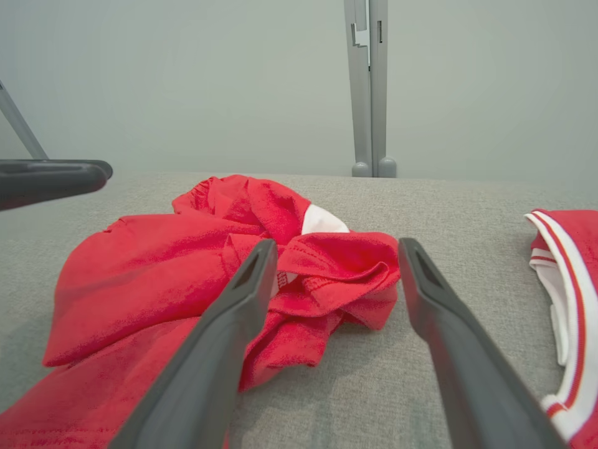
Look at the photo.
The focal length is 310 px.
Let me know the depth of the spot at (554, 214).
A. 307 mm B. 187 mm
B. 187 mm
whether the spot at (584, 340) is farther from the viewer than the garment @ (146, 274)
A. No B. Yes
A. No
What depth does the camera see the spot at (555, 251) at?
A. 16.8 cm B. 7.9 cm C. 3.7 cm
A. 16.8 cm
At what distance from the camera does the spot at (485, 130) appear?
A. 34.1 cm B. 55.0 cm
B. 55.0 cm
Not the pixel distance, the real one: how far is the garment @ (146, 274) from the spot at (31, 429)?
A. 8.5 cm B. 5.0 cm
A. 8.5 cm
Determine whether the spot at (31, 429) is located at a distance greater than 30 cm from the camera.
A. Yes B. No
B. No
